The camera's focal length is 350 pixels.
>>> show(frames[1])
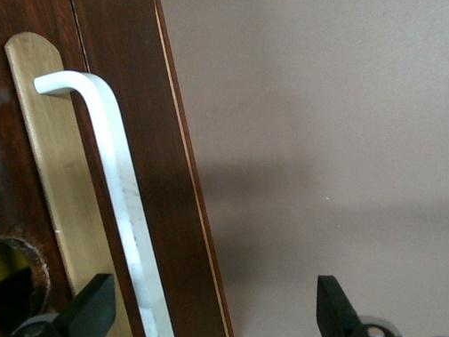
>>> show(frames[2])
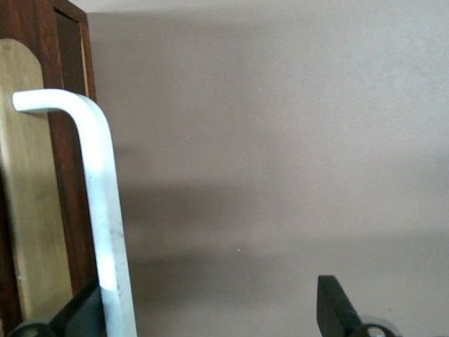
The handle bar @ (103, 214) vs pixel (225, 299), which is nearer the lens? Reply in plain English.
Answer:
The handle bar @ (103, 214) sits closer.
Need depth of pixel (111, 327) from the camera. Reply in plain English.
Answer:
Pixel (111, 327) sits about 13 cm away.
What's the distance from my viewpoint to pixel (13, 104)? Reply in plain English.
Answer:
Close to 14 cm.
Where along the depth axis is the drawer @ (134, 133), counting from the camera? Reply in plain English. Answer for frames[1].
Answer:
The drawer @ (134, 133) sits about 23 cm away.
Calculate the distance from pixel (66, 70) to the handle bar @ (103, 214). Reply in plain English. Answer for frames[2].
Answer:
It's about 17 cm.
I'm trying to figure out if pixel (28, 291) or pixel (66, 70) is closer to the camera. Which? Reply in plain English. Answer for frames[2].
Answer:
Should be pixel (28, 291).
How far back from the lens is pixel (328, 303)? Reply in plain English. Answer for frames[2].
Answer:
Approximately 13 cm.
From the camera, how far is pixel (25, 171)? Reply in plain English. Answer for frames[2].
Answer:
Roughly 14 cm.
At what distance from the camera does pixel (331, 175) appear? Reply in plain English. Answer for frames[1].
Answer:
27 cm.
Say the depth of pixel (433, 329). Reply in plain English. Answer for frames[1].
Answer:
Roughly 27 cm.
